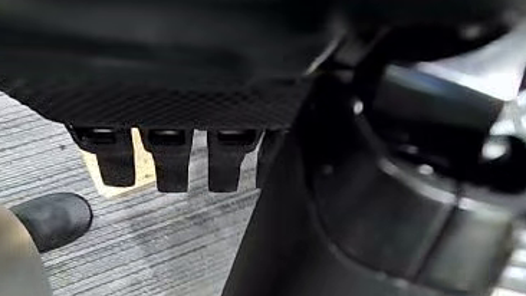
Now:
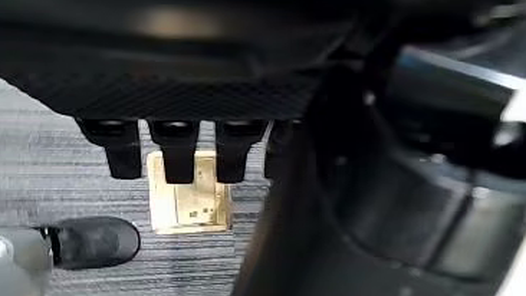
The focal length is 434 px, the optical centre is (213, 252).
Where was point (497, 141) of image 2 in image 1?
on the gripper
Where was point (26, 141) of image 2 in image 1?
out of view
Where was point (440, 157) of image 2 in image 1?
on the gripper
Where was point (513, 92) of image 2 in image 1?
on the gripper
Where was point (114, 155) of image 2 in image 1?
on the gripper
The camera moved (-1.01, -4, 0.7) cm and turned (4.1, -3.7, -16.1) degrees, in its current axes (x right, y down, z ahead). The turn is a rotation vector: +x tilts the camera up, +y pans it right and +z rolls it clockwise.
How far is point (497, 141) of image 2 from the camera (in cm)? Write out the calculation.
In image 1: it moves with the camera, so can't triangulate
Depth ≈ 5.0 cm
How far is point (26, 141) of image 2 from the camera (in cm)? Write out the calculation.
In image 1: out of view, so can't triangulate
Depth ≈ 57.0 cm
